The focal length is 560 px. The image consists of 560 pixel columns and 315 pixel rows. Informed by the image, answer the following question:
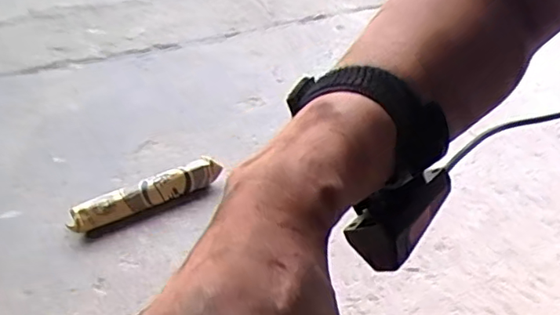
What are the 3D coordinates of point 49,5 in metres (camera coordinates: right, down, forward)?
(-0.428, -0.281, 1.030)

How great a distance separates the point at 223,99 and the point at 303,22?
0.923ft

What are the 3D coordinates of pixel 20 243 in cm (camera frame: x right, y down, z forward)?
(-26.4, 8.8, 56.7)

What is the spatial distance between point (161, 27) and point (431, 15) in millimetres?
739

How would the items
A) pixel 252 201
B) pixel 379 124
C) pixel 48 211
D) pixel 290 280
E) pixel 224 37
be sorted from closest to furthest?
pixel 290 280 < pixel 252 201 < pixel 379 124 < pixel 48 211 < pixel 224 37

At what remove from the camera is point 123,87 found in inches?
32.18

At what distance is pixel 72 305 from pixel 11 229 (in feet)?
0.458

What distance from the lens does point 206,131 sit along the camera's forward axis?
70.3cm

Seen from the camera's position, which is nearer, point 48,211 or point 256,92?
point 48,211

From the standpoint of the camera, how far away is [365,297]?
49.4 cm

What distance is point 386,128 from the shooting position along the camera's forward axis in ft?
0.849

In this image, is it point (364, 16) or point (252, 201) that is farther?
point (364, 16)

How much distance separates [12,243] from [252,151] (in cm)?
28.5

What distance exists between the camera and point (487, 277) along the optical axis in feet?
1.679

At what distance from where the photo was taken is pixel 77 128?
72.8 cm

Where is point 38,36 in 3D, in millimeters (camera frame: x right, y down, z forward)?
(-398, -200, 916)

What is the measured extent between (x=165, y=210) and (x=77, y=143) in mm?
181

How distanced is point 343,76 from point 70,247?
402 millimetres

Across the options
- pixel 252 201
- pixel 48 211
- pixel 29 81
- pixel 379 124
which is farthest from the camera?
pixel 29 81

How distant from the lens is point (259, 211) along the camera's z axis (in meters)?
0.219

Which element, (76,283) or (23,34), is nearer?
(76,283)

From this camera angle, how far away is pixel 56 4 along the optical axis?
1.042 metres

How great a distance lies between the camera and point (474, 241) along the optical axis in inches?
21.61
